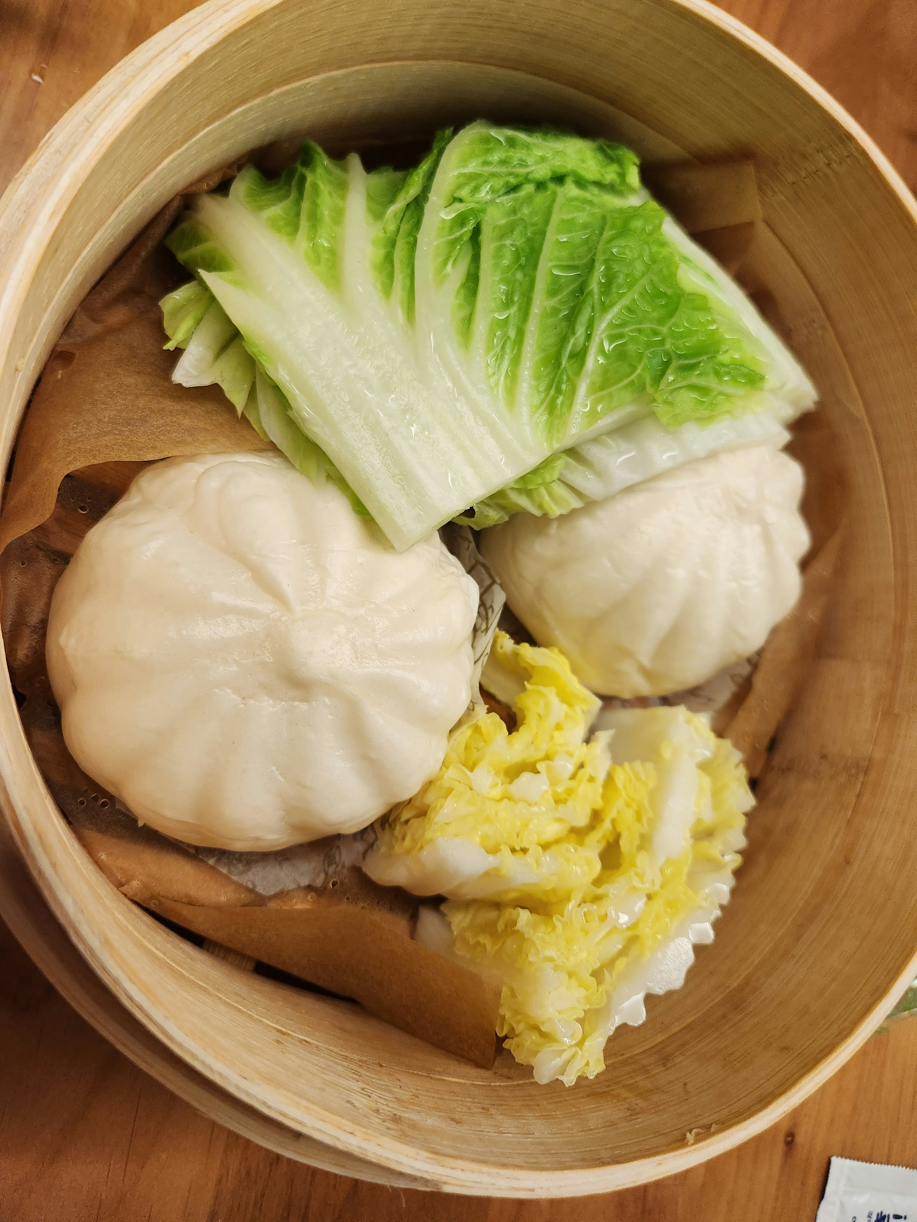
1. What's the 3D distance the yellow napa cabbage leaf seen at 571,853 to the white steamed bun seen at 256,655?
8.8 centimeters
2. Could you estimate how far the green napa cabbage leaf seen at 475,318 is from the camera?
24.1 centimeters
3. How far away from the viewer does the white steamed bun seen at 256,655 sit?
22.9 centimeters
